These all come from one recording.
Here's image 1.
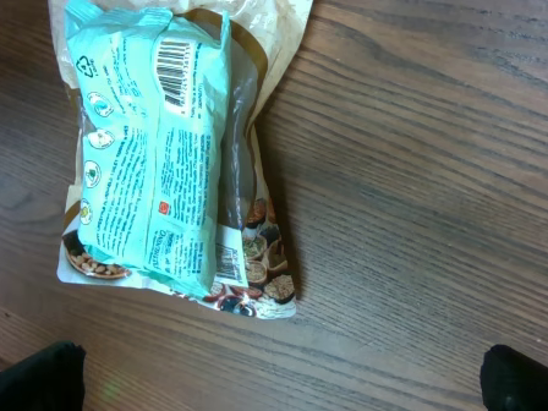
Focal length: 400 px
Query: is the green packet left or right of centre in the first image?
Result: Left
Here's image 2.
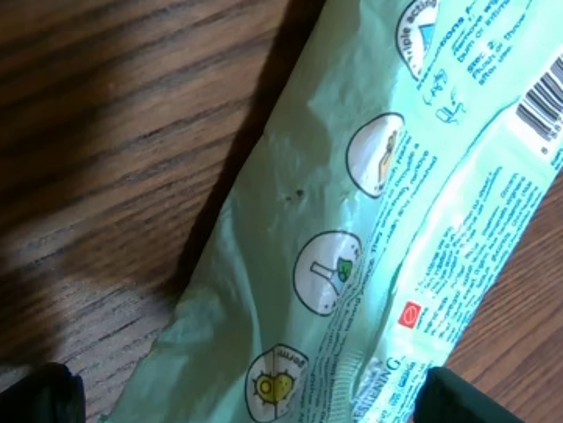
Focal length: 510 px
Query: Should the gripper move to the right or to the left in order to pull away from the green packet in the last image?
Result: Left
